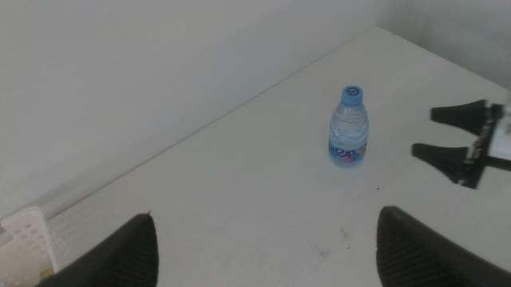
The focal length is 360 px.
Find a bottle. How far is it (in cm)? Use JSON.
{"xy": [350, 127], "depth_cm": 56.5}
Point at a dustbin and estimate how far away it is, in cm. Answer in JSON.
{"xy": [29, 234], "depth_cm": 54.2}
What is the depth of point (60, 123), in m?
0.576
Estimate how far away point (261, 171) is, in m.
0.681
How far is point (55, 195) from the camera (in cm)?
65.7
